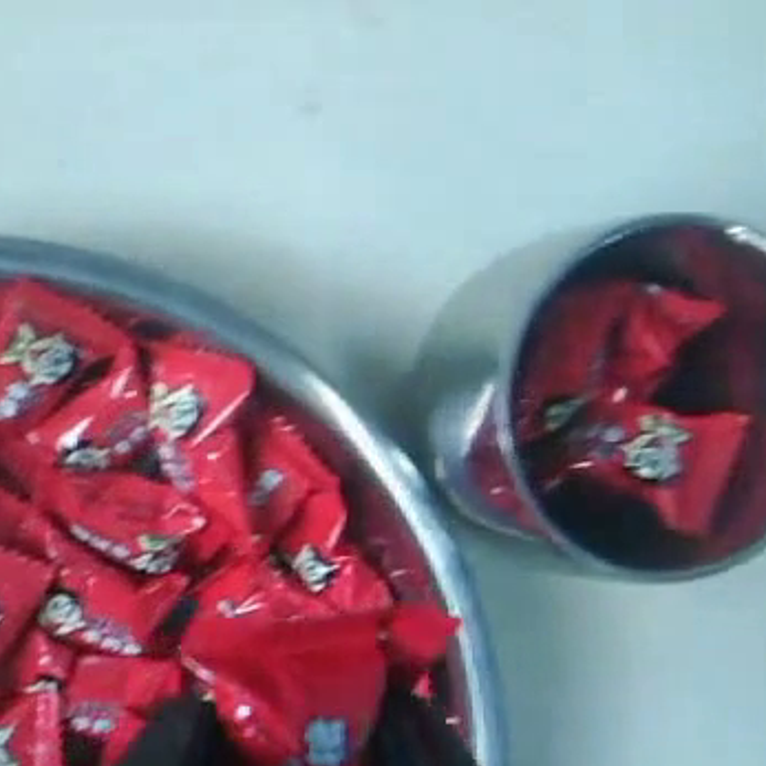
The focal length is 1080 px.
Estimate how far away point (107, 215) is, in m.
0.259
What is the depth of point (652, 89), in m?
0.275
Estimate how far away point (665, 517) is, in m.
0.221
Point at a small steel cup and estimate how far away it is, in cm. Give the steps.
Location: (464, 385)
Opposite edges: (587, 235), (665, 577)
Apparent size = √((665 - 587)² + (577 - 235)²) = 351 px
True size ≈ 6.4 cm
Distance from the camera = focal length · true size / apparent size = 1080 · 6.4 / 351 = 19.7 cm
